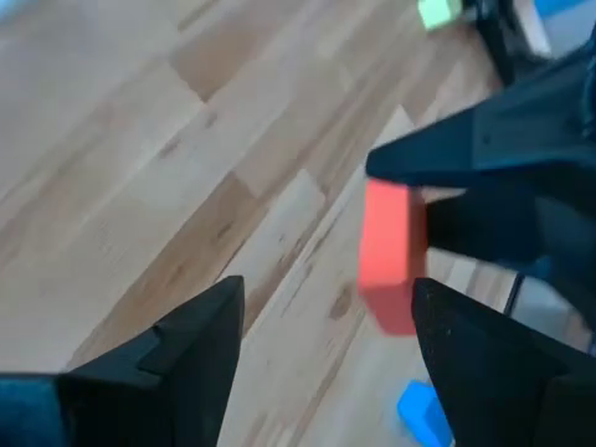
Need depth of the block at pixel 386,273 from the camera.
11.4 cm
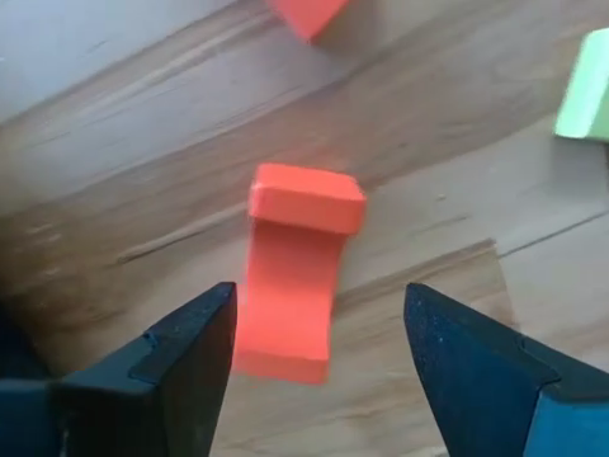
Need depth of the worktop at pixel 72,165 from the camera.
13.0 cm
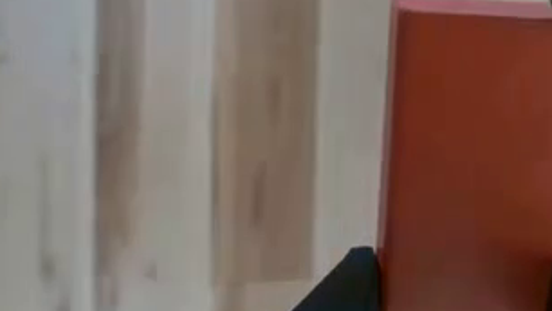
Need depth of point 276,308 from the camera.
26.2 cm
